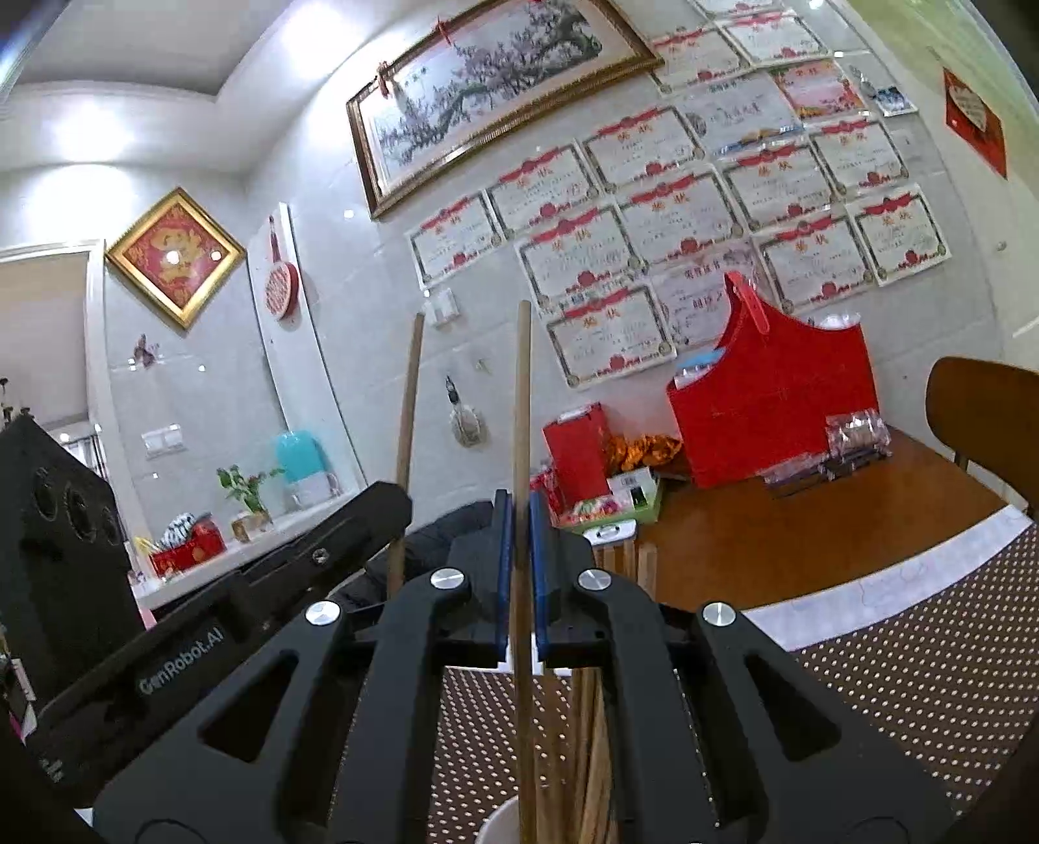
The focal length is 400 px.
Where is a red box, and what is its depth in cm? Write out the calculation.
Pixel: (578, 437)
Endpoints: (554, 463), (606, 448)
Span in the image = √((606 - 554)² + (463 - 448)²) = 54 px
Actual span ≈ 11.7 cm
Depth = focal length · actual span / span in the image = 400 · 11.7 / 54 = 86.7 cm
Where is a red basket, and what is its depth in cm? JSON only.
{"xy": [763, 406], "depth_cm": 61.7}
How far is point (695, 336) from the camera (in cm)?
83.2
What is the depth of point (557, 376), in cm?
98.3
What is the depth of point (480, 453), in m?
1.116
